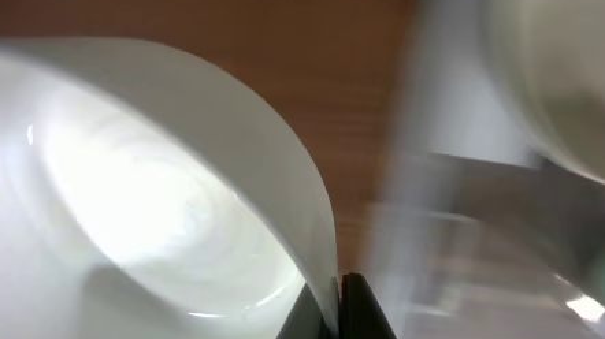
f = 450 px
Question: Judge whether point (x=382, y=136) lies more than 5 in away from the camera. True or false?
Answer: true

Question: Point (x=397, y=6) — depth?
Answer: approx. 27.2 cm

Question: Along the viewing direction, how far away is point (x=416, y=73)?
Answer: approx. 28.3 cm

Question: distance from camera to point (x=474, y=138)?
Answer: approx. 29.1 cm

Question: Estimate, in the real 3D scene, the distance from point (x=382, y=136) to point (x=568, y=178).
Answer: approx. 13.7 cm

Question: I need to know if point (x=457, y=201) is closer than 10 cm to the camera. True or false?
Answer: false

